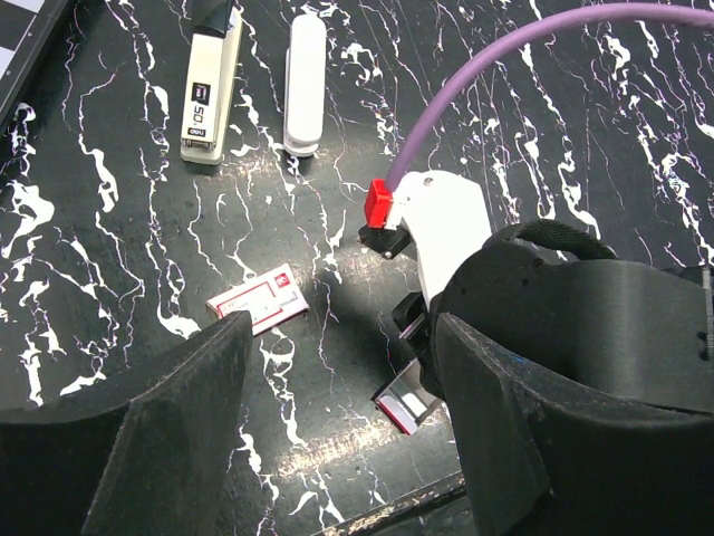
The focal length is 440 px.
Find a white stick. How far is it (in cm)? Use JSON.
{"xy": [304, 84], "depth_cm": 34.4}
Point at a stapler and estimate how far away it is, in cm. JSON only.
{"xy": [206, 94], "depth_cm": 32.7}
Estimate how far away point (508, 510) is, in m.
0.09
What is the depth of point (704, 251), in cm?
46.2
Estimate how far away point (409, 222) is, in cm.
22.0
